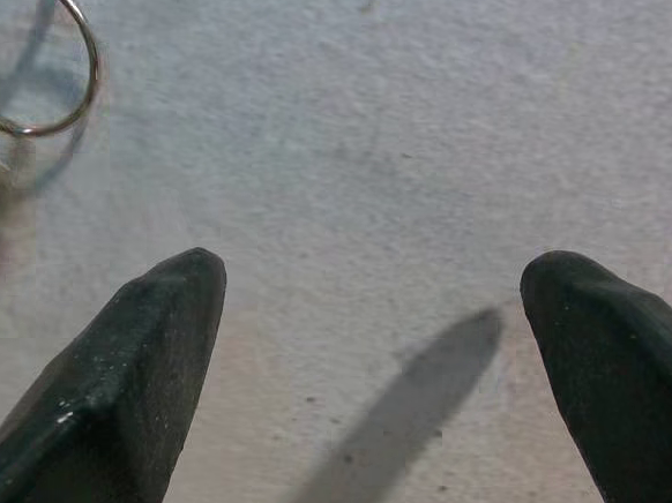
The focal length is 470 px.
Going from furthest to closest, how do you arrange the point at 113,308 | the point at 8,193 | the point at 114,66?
the point at 8,193, the point at 114,66, the point at 113,308

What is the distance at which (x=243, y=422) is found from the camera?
152 mm

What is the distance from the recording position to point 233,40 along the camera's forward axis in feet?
0.378

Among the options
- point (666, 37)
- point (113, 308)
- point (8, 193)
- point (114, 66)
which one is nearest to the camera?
point (113, 308)

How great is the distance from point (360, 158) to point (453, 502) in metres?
0.107

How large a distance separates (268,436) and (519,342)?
84 mm

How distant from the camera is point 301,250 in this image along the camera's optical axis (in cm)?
12.8

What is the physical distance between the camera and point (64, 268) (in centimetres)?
14.7

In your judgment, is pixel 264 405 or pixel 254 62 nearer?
pixel 254 62

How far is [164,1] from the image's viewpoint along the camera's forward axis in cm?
11.6

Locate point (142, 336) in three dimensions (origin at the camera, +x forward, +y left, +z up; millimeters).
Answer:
(65, 27, -12)

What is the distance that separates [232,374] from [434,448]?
0.065 m

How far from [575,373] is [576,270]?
0.74 inches

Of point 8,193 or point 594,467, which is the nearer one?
point 594,467

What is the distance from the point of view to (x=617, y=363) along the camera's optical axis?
0.232 ft

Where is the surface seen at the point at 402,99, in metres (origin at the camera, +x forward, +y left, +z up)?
(0.112, -0.016, 0.037)

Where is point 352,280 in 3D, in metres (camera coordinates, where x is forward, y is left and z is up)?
(0.128, -0.005, -0.008)

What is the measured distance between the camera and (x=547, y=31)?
0.103 m

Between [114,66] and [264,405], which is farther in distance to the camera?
[264,405]

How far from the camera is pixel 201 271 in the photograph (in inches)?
3.44

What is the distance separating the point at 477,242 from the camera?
0.119 m

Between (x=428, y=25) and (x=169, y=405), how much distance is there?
0.316 feet

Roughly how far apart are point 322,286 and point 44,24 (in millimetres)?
104
